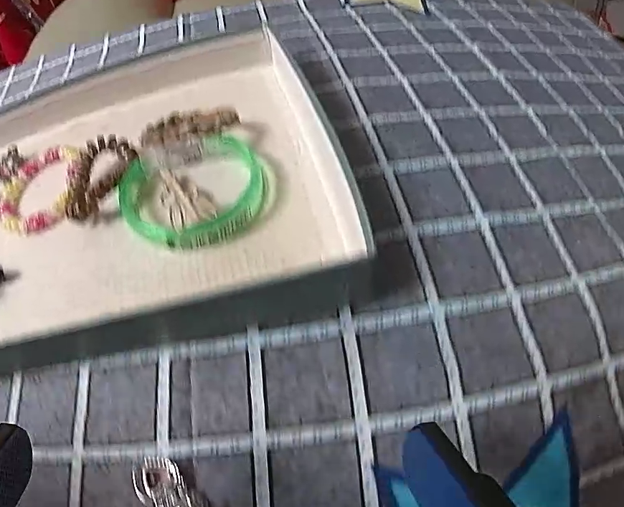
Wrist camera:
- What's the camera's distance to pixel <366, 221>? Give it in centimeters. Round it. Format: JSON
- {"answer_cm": 17}
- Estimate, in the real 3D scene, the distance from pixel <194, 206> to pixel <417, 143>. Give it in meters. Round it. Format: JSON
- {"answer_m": 0.13}
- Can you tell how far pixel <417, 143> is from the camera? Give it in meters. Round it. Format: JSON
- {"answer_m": 0.25}
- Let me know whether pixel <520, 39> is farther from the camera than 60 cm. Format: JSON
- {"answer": false}
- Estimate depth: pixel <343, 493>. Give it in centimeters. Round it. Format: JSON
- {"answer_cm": 14}
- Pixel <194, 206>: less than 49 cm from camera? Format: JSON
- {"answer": true}
